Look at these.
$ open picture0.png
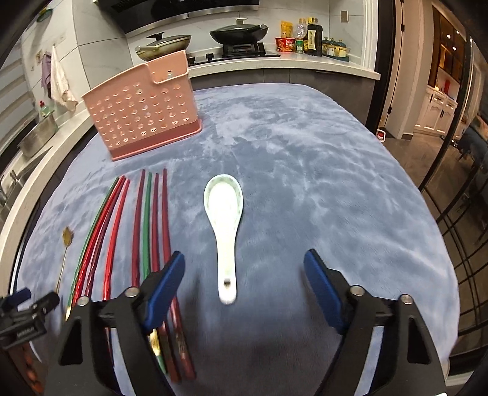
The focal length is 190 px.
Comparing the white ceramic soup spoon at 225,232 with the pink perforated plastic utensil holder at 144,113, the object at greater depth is the pink perforated plastic utensil holder.
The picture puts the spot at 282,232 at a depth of 0.164 m.
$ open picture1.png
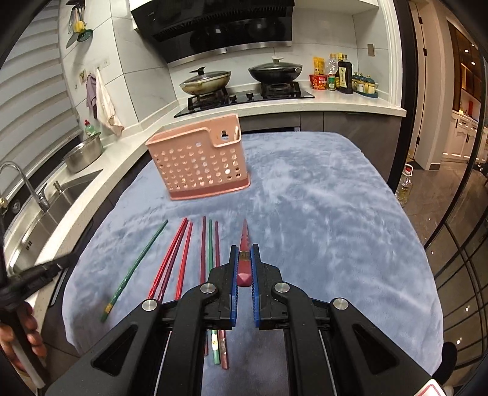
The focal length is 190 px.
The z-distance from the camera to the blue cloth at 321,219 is 0.291 m.
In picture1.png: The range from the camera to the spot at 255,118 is 0.826 m.
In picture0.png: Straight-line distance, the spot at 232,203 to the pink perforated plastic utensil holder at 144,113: 0.212 m.
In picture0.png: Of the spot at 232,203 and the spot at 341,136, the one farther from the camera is the spot at 341,136.
